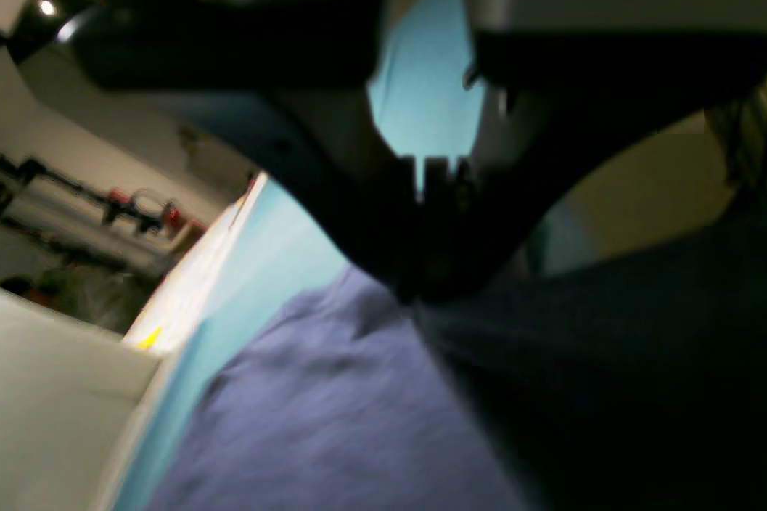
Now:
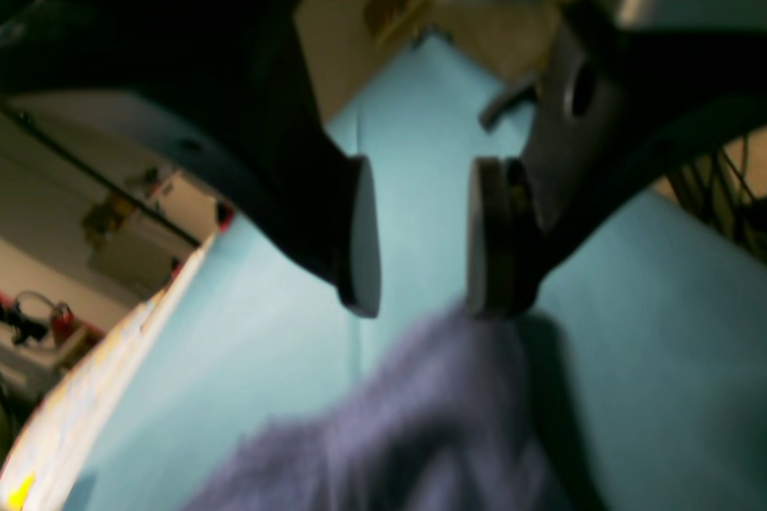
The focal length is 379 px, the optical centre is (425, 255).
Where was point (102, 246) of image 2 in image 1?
[196, 153]
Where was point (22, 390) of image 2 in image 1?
[145, 270]
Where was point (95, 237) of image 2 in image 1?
[189, 145]
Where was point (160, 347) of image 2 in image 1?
[244, 241]
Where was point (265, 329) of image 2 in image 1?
[307, 232]
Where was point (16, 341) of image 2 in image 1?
[135, 231]
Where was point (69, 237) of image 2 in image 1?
[167, 143]
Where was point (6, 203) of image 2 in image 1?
[109, 109]
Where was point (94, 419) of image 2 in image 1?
[203, 290]
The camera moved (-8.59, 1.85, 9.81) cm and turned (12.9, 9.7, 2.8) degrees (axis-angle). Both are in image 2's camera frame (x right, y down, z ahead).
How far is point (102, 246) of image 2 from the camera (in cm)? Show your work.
In image 1: (196, 153)
Lens distortion: too large to triangulate
Depth ≈ 383.7 cm
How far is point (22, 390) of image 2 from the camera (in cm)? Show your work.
In image 1: (145, 270)
Lens distortion: small
Without the rotation = (145, 270) rotated by (-12.9, -9.7, -2.8) degrees = (18, 387)
Shift in x = 18 - 22 = -4 px, too small to triangulate
Depth ≈ 132.6 cm
